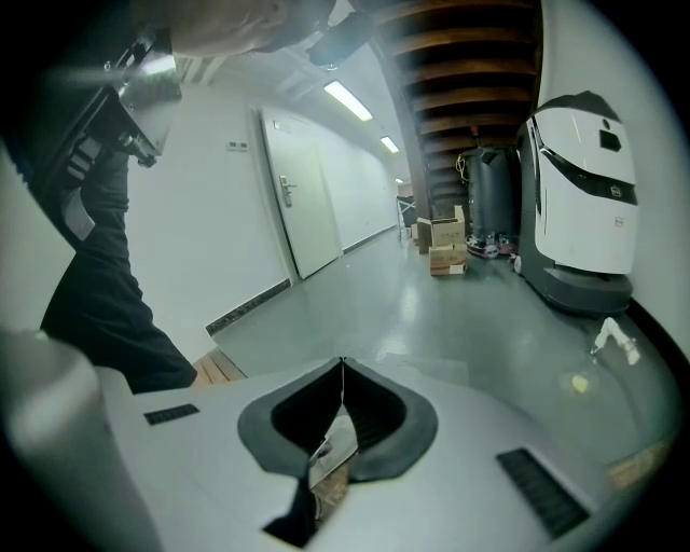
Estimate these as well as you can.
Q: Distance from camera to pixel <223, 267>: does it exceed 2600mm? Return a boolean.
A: false
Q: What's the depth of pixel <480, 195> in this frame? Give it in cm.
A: 113.0cm
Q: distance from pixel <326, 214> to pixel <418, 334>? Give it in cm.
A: 185.1cm
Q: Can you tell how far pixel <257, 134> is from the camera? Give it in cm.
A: 118.2cm
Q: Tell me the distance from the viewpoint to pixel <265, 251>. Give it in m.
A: 1.426m
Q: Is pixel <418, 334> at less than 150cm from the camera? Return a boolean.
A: true
